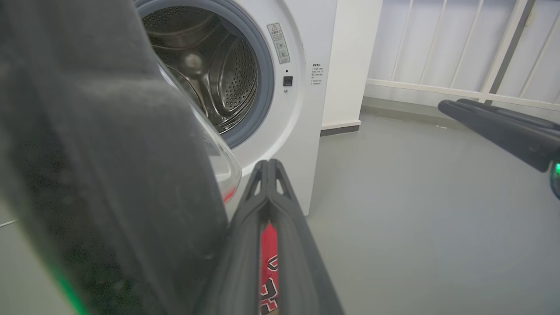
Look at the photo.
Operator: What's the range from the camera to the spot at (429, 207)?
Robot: 812 millimetres
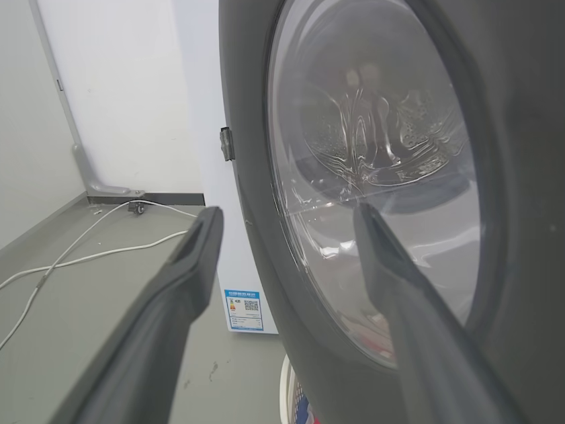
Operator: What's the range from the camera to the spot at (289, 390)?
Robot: 469 millimetres
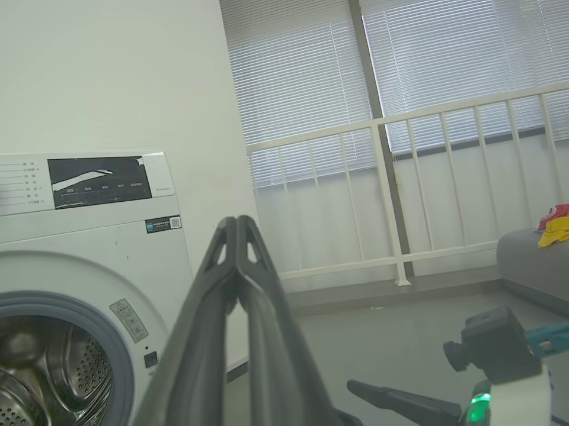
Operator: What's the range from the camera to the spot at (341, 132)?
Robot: 1753 millimetres
